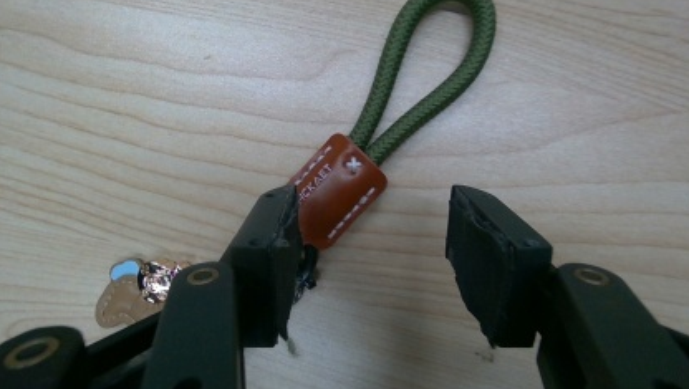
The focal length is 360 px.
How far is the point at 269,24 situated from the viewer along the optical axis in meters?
0.126

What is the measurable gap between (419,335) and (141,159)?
119mm

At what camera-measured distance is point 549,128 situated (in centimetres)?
12.0

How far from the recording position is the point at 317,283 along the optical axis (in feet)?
0.423

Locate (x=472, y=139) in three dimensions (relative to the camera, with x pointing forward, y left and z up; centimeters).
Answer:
(12.2, -4.4, 1.9)

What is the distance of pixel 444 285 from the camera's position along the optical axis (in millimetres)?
125

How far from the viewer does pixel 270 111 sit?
12.8 cm

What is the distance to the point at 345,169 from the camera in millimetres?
114

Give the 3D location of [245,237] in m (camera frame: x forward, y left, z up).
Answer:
(0.072, 0.020, -0.009)

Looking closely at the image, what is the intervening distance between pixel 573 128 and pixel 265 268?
0.111 metres

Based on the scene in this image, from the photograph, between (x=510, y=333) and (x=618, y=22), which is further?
(x=618, y=22)

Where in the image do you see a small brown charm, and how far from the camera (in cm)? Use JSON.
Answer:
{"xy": [139, 285], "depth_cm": 13.0}

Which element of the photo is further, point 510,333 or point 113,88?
point 113,88

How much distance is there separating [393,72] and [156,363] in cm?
10.1

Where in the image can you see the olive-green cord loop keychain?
(426, 73)

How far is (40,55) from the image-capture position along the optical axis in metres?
0.134

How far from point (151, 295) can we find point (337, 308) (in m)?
0.067

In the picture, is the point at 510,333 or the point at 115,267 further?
the point at 115,267

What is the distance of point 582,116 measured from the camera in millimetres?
119
